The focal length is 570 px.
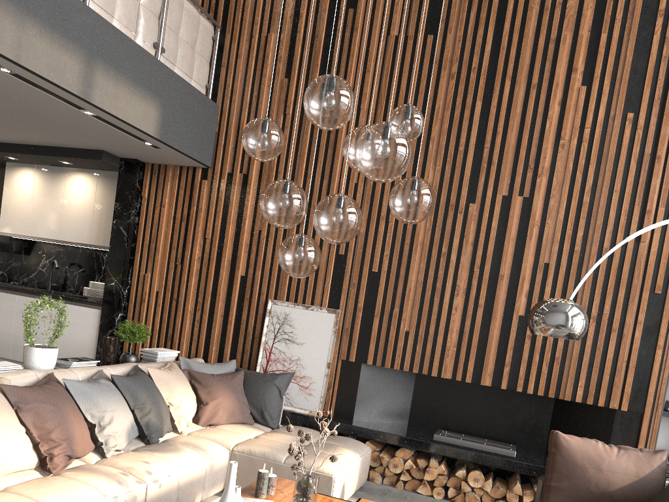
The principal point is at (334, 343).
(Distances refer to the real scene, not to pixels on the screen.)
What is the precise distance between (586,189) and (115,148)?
4.23 meters

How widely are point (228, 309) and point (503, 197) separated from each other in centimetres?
274

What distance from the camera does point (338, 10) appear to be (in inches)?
206

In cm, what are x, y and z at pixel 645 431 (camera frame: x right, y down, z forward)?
(245, 69, 451)

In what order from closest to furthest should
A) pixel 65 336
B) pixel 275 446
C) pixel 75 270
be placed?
pixel 275 446
pixel 65 336
pixel 75 270

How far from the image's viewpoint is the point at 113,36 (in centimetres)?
415

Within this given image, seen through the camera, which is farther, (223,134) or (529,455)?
(223,134)

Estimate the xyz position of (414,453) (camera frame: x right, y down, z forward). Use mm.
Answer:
(721, 983, 5151)

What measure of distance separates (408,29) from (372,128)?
340cm

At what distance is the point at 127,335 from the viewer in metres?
4.78

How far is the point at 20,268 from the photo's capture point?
7035mm

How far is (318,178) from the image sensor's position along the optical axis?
17.4 feet

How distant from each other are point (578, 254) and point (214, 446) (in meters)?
3.23

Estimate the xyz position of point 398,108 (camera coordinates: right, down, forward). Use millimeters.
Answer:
(288, -1065, 2583)

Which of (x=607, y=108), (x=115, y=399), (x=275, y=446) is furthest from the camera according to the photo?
(x=607, y=108)

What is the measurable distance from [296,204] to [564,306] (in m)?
1.54

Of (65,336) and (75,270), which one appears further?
(75,270)

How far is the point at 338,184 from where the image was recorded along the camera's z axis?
526 cm

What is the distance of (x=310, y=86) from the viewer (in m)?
2.37

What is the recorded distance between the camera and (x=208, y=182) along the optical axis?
5.67m

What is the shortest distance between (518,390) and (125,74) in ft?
13.1

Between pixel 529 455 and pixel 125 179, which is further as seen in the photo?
pixel 125 179

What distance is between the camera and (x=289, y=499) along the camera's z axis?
3265 mm
